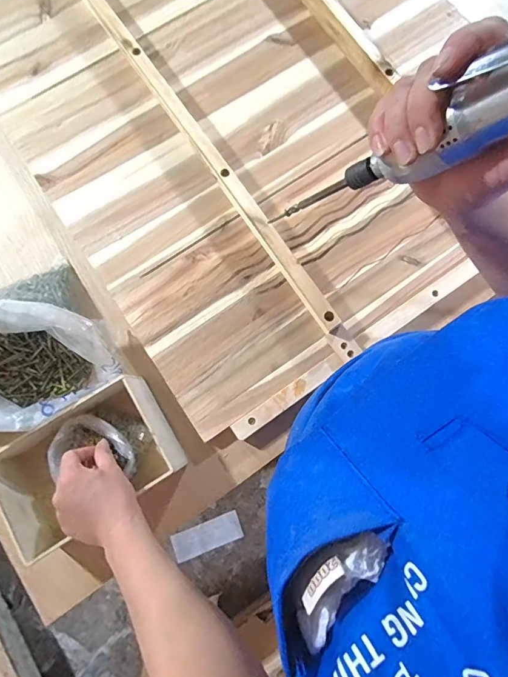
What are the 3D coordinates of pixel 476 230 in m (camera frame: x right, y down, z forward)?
(0.165, -0.081, 0.288)

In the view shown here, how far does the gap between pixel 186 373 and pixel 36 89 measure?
19.69 inches

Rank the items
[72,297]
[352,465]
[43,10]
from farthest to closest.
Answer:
1. [43,10]
2. [72,297]
3. [352,465]

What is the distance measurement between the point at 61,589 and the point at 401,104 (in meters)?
0.643

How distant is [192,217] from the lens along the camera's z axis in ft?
1.973

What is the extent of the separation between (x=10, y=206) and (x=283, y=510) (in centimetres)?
63.6

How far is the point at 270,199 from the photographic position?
1.939 feet

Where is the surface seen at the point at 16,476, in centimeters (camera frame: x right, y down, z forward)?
(-29.4, 17.0, 56.0)

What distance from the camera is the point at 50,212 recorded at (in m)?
0.628

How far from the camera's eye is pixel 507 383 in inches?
8.72

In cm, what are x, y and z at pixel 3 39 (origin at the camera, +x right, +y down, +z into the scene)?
(-39.3, -48.0, 66.8)

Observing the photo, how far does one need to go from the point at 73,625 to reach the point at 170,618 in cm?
120.2

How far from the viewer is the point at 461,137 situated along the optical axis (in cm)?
21.5

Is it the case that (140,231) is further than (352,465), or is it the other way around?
(140,231)

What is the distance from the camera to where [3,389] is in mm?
564

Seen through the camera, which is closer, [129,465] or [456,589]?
[456,589]

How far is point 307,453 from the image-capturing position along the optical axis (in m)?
0.261

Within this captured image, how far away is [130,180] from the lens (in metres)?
0.631

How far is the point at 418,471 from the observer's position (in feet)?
0.686

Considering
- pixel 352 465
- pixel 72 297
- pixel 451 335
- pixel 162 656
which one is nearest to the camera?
pixel 352 465

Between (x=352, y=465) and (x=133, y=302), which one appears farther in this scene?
(x=133, y=302)

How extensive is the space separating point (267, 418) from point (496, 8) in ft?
2.777

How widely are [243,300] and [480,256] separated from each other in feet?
1.063
